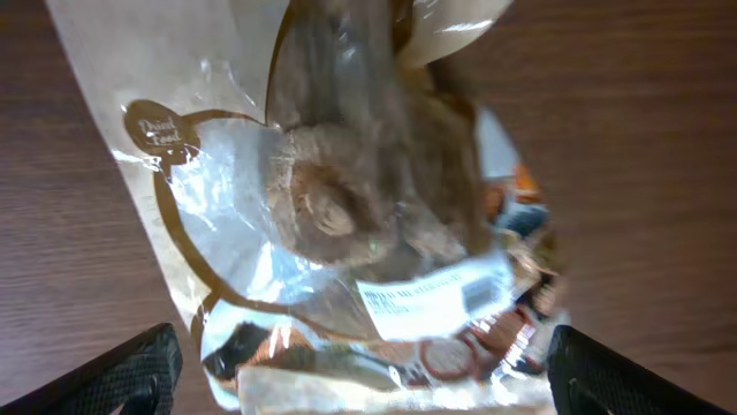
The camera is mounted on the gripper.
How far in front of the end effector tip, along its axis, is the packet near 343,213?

1.0 inches ahead.

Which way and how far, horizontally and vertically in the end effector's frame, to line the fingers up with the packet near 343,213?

Move the gripper 0.2 inches left and 1.0 inches up.

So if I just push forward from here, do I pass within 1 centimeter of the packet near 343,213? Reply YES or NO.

NO.

